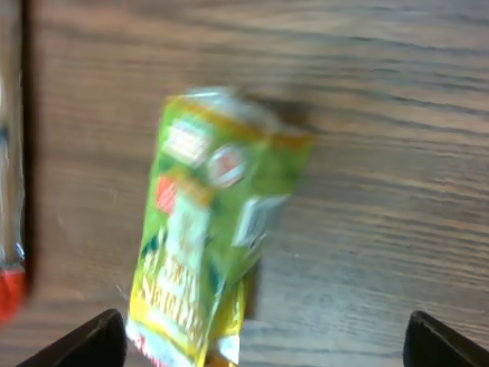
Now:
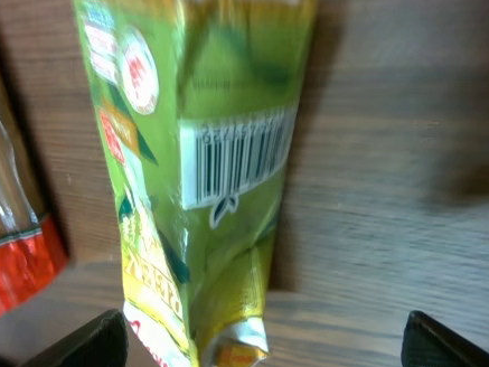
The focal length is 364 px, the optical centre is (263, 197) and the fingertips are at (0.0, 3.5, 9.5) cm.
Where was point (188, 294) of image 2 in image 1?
[215, 306]
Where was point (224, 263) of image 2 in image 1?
[229, 289]
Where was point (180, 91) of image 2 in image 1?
[254, 179]
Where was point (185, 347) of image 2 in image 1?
[188, 352]
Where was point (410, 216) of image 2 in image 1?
[344, 263]
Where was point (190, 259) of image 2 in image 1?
[227, 279]
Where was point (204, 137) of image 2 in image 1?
[257, 204]
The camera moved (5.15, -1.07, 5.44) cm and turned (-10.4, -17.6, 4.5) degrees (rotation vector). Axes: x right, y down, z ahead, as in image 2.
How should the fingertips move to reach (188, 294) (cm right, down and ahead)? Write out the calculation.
Same point in image 1: (215, 306)
Lens distortion: small
Corrected for the turn = (215, 306) rotated by (10.4, 17.6, -4.5) degrees = (334, 236)
Shift in x = 334 - 188 = 146 px
Pixels from centre = 334 - 263 = 71 px
Depth = (focal length * move right - pixels from centre * move ahead) / shift = (364 * 5.15 - 71 * 5.44) / 146 = (1874.6 - 386.24) / 146 = 1488.36 / 146 = 10.2 cm
Right of the camera = (x - centre x) * depth / focal length = (188 - 263) * 10.2 / 364 = -2.1 cm
Down from the camera = (y - centre y) * depth / focal length = (294 - 197) * 10.2 / 364 = 2.7 cm
Offset = (right, down, depth) - fingertips = (-2.1, 2.7, 10.2) - (0.0, 3.5, 9.5) = (-2.1, -0.8, 0.7) cm
Between the fingers? maybe
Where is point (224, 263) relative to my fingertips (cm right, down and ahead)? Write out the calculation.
Same point in image 1: (229, 289)
Lens distortion: small
Corrected for the turn = (229, 289) rotated by (10.4, 17.6, -4.5) degrees = (346, 220)
Shift in x = 346 - 224 = 122 px
Pixels from centre = 346 - 263 = 83 px
Depth = (focal length * move right - pixels from centre * move ahead) / shift = (364 * 5.15 - 83 * 5.44) / 122 = (1874.6 - 451.52) / 122 = 1423.08 / 122 = 11.7 cm
Right of the camera = (x - centre x) * depth / focal length = (224 - 263) * 11.7 / 364 = -1.3 cm
Down from the camera = (y - centre y) * depth / focal length = (263 - 197) * 11.7 / 364 = 2.1 cm
Offset = (right, down, depth) - fingertips = (-1.3, 2.1, 11.7) - (0.0, 3.5, 9.5) = (-1.3, -1.4, 2.2) cm
Between the fingers? no
